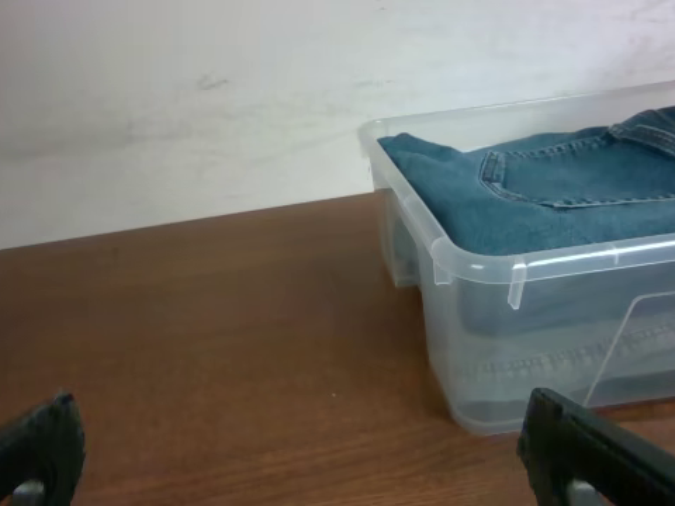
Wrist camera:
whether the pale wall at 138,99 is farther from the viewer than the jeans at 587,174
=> yes
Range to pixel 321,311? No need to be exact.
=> 413mm
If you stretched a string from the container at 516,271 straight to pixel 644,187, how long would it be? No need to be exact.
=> 189mm
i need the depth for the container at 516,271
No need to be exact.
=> 214mm
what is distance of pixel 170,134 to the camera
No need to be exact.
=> 558mm
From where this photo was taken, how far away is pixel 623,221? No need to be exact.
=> 288mm
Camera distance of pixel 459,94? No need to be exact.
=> 594mm
